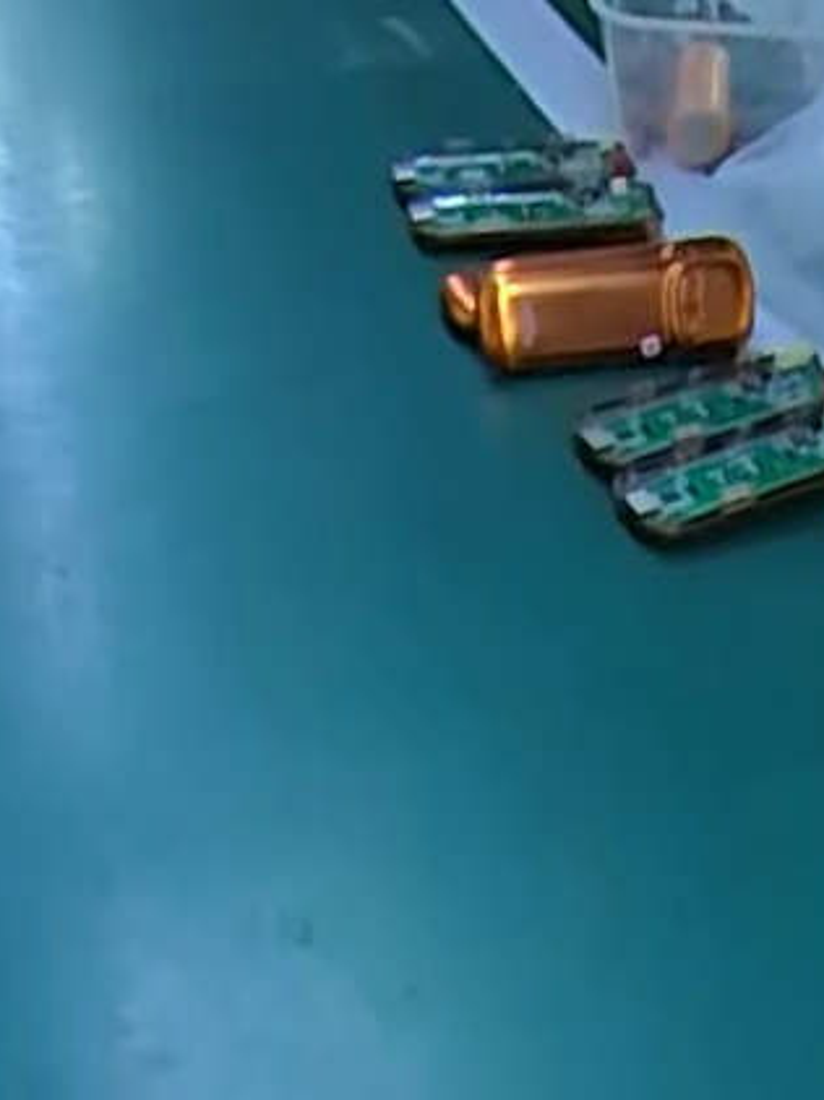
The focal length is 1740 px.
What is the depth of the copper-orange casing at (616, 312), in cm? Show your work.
Edges: (443, 318), (755, 288)
True size ~ 9.2 cm
Size in pixels = sqrt((755 - 443)**2 + (318 - 288)**2) = 313 px
Distance = focal length * true size / size in pixels = 1740 * 9.2 / 313 = 51.1 cm
